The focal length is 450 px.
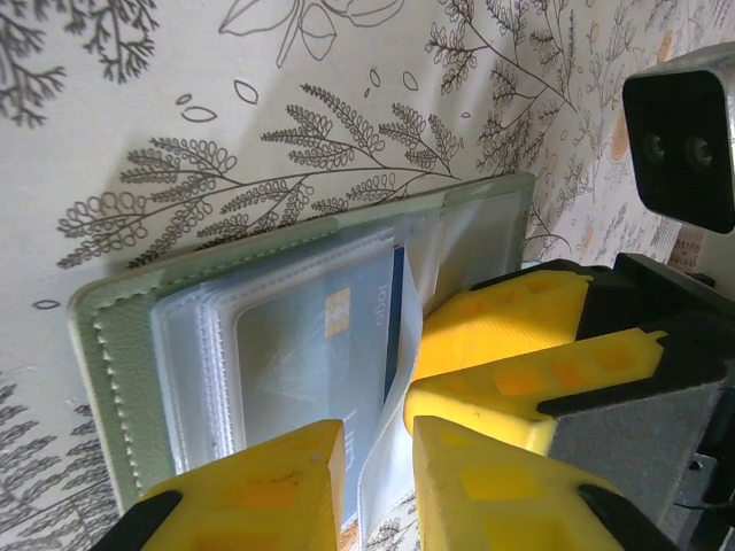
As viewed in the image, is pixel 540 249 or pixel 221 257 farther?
pixel 540 249

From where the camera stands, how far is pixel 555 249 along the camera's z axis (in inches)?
9.22

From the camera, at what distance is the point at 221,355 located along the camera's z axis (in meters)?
0.082

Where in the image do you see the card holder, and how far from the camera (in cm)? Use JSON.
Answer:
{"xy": [109, 333], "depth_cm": 7.7}

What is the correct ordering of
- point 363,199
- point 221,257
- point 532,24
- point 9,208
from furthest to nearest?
point 532,24, point 363,199, point 221,257, point 9,208

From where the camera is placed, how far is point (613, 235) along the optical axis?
31.6cm

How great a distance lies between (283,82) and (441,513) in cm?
8.0

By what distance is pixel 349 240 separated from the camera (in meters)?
0.103

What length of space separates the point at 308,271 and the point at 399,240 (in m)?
0.032

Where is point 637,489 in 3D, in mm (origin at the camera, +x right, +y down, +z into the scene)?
(60, 48, 100)

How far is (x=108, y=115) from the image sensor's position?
0.221 ft

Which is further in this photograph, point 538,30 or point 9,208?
point 538,30

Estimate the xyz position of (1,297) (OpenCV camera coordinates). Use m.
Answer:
(-0.054, 0.003, 0.065)

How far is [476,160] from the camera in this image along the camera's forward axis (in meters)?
0.149

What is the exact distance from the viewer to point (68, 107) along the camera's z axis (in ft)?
0.209

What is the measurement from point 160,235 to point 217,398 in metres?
0.032

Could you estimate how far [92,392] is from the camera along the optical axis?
77 mm
